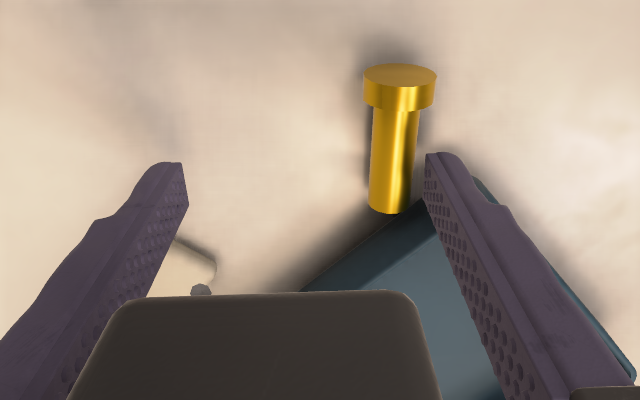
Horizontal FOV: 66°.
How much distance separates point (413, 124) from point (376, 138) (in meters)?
0.013

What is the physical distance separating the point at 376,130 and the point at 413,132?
12 mm

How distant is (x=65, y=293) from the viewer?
103 millimetres

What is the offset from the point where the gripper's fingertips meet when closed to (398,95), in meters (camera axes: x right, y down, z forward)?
(0.030, -0.026, -0.015)

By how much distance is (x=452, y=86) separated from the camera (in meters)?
0.177

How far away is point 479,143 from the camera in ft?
0.614

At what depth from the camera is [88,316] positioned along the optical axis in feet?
0.320

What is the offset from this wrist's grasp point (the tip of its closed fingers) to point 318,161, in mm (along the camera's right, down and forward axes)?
(5, -8, 21)

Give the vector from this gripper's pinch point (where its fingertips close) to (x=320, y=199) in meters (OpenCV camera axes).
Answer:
(0.005, 0.007, 0.028)

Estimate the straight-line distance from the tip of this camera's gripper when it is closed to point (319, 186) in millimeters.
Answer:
26

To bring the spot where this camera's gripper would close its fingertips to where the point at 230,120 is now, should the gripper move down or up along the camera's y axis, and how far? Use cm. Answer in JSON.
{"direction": "up", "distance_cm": 2.2}

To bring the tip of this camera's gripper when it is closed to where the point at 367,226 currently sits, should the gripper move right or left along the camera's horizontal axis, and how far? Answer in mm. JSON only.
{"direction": "right", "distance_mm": 25}

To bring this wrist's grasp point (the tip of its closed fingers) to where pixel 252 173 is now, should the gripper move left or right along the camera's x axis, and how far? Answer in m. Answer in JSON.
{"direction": "left", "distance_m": 0.021}

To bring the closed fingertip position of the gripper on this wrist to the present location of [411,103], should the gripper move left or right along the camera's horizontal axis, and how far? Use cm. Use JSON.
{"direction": "right", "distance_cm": 3.4}

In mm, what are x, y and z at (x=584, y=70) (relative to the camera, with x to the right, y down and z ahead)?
(94, -46, 175)

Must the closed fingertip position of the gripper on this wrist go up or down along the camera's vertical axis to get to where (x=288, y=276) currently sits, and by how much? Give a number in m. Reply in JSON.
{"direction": "down", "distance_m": 0.040}

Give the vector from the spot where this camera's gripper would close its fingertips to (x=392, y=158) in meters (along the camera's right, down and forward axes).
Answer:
(0.030, -0.007, 0.001)

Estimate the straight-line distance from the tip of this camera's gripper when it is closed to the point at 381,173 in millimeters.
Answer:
28

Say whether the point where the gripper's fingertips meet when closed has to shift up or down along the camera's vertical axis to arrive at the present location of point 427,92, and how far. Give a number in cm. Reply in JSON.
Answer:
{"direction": "up", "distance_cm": 2.7}

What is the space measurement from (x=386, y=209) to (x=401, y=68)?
5.0 centimetres
